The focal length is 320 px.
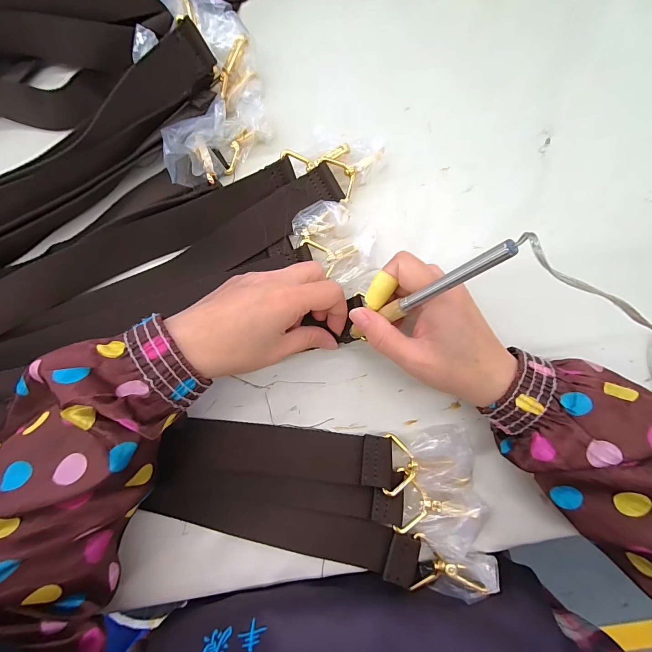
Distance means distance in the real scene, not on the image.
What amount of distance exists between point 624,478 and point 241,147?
379 millimetres

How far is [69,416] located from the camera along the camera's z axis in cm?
16.7

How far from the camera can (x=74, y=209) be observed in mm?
290

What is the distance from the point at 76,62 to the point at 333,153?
280mm

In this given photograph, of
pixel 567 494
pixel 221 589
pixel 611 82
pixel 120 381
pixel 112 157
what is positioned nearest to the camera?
pixel 120 381

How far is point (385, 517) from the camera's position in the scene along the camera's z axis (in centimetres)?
22.9

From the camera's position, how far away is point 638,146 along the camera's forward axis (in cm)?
30.2

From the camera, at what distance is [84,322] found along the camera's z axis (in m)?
0.282

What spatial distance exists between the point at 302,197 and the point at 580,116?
29.1 cm

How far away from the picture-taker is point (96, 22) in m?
0.308

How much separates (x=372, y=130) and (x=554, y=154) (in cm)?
16.9

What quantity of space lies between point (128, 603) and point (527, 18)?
637 millimetres

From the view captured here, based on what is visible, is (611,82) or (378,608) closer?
(378,608)

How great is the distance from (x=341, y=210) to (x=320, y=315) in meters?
0.089

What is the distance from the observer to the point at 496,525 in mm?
240

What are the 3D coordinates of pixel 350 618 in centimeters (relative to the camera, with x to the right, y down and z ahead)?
(1.6, 18.8, 20.8)

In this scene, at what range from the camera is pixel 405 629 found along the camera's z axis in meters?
0.201

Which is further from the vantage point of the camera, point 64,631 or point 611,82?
point 611,82

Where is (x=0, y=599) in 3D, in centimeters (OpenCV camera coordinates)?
(-16.6, 13.9, 16.4)

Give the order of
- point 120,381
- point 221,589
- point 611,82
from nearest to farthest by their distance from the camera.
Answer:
point 120,381, point 221,589, point 611,82

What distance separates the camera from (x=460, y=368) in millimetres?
205

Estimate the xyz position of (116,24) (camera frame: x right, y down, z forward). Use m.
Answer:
(-0.203, -0.292, 0.313)

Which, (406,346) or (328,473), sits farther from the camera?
(328,473)
